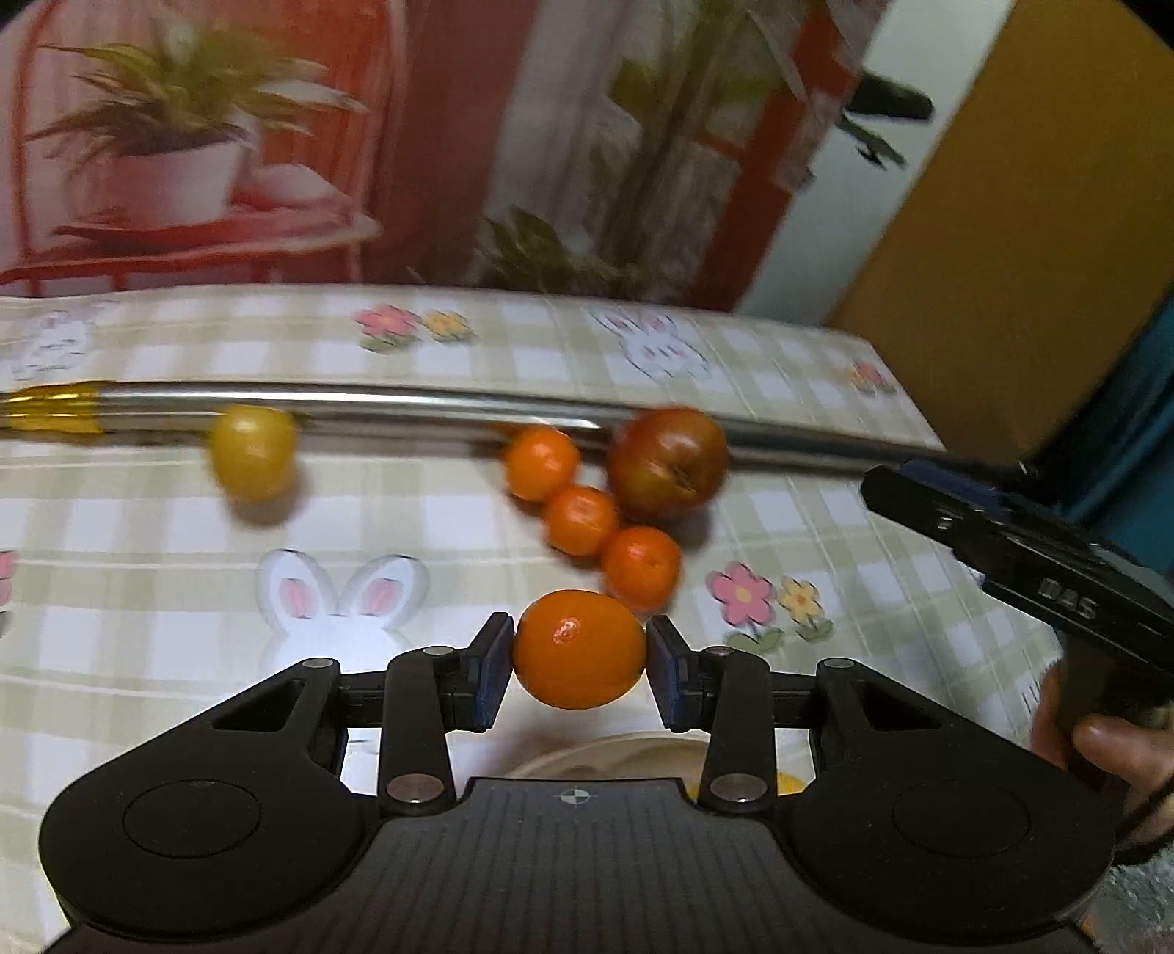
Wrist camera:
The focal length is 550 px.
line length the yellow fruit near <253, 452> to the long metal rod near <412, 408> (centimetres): 8.5
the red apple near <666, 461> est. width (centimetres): 6.3
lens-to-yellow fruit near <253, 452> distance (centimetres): 20.6
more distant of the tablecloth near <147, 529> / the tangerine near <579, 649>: tablecloth
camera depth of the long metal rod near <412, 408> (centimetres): 26.5
